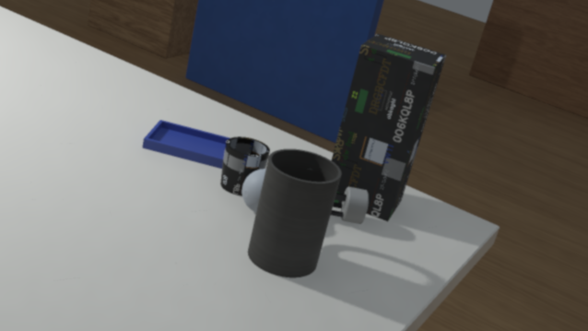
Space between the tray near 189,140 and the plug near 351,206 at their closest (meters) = 0.124
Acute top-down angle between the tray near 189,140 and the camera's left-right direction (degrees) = 8
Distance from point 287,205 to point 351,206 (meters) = 0.169
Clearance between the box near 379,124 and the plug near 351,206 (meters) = 0.007
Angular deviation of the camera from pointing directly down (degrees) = 66
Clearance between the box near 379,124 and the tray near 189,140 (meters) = 0.108
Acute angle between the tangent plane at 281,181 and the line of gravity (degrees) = 0
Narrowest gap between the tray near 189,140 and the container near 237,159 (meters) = 0.011
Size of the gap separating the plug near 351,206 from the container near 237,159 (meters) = 0.086
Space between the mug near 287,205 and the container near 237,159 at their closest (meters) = 0.079
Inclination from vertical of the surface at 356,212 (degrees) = 1
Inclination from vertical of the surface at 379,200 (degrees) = 0
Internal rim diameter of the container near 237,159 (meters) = 0.045
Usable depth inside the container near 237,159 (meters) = 0.051
